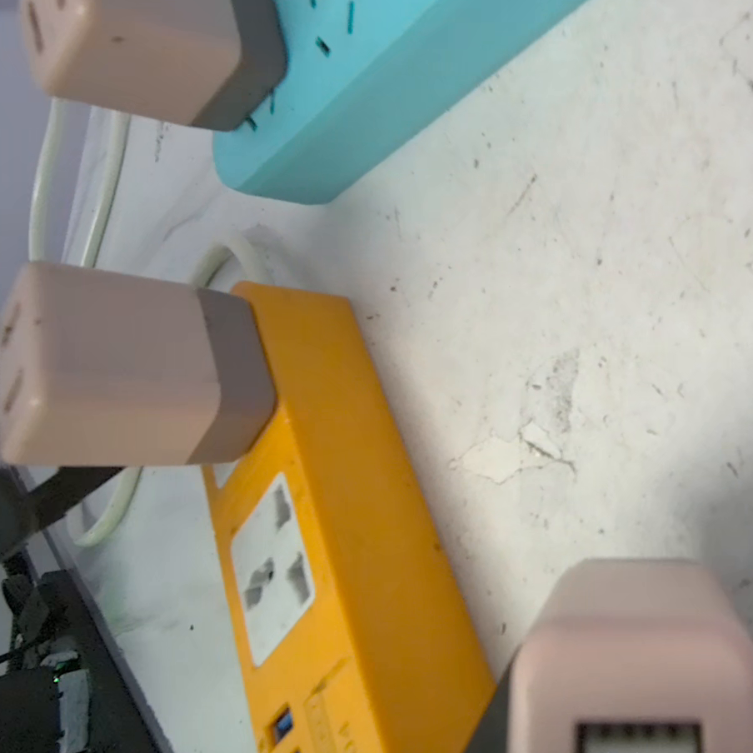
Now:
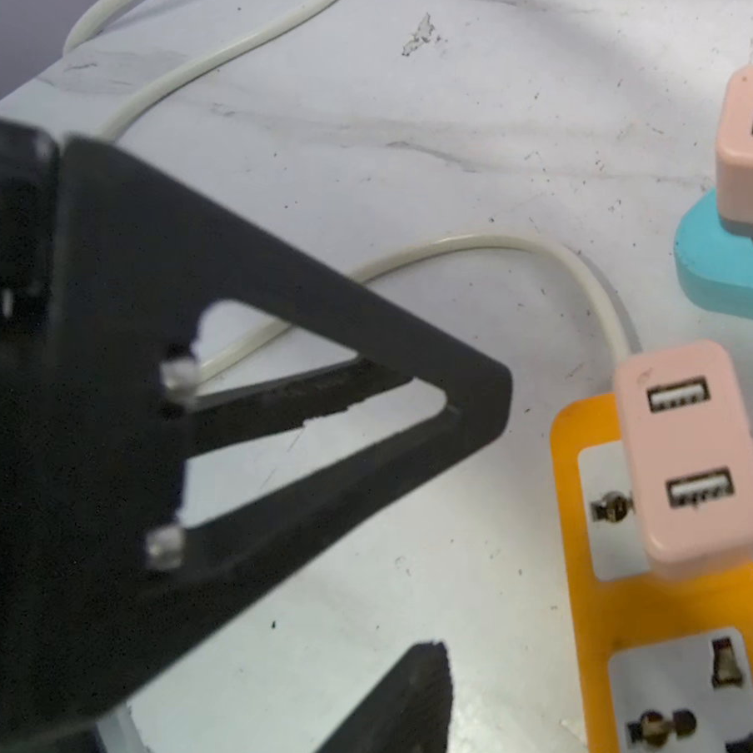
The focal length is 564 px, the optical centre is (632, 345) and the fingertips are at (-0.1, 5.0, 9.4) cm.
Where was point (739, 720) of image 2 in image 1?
[292, 547]
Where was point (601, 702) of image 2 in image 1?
[231, 583]
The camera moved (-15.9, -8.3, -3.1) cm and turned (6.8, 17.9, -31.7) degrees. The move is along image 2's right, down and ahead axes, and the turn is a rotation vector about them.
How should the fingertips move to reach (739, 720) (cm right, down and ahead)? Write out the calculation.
Same point in image 1: (292, 547)
Lens distortion: small
Without the rotation = (292, 547) rotated by (-6.8, -17.9, 31.7) degrees = (-140, 352)
Parallax in x = -140 − 739 = -879 px
Pixels from centre = -140 − 632 = -772 px
Depth = (focal length × move right − pixels from centre × move ahead) / parallax = (564 × (-15.9) − (-772) × (-3.1)) / (-879) = (-8967.6 − 2393.2) / (-879) = -11360.8 / (-879) = 12.9 cm
Right of the camera ≈ 2.5 cm
Down from the camera ≈ 8.0 cm
Offset = (right, down, depth) − fingertips = (2.5, 8.0, 12.9) − (-0.1, 5.0, 9.4) = (2.6, 3.0, 3.5) cm
Between the fingers? no
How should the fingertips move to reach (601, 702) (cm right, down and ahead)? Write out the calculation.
Same point in image 1: (231, 583)
Lens distortion: small
Without the rotation = (231, 583) rotated by (-6.8, -17.9, 31.7) degrees = (-285, 349)
Parallax in x = -285 − 601 = -886 px
Pixels from centre = -285 − 632 = -917 px
Depth = (focal length × move right − pixels from centre × move ahead) / parallax = (564 × (-15.9) − (-917) × (-3.1)) / (-886) = (-8967.6 − 2842.7) / (-886) = -11810.3 / (-886) = 13.3 cm
Right of the camera ≈ -0.7 cm
Down from the camera ≈ 7.9 cm
Offset = (right, down, depth) − fingertips = (-0.7, 7.9, 13.3) − (-0.1, 5.0, 9.4) = (-0.6, 2.9, 3.9) cm
Between the fingers? no
